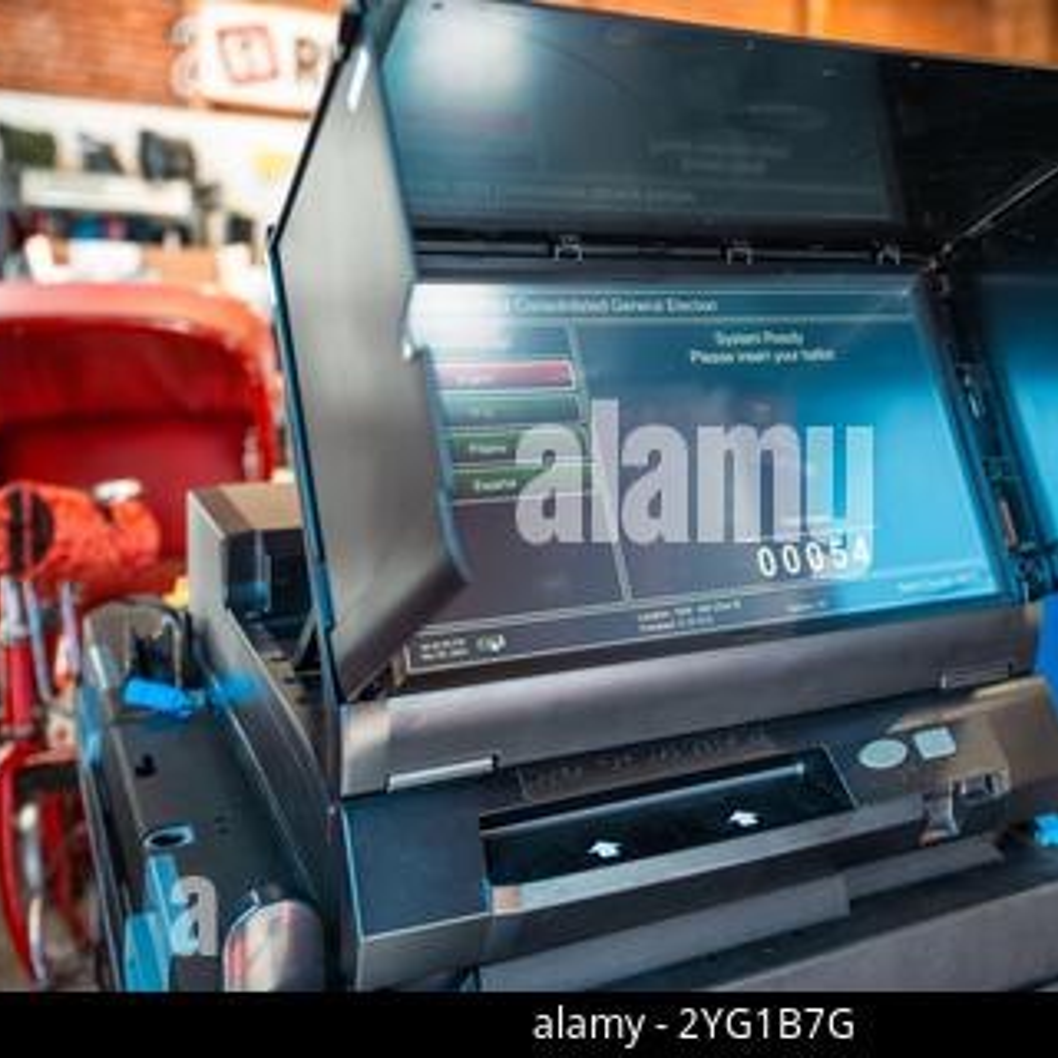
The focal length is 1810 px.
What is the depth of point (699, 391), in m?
0.975
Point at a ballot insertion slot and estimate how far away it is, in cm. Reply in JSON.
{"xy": [659, 818], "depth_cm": 90.9}
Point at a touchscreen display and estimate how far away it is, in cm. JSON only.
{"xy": [689, 464], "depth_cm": 96.6}
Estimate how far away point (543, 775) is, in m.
0.891
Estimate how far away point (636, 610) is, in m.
0.942
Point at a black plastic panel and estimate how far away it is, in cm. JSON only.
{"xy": [358, 388], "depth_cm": 82.7}
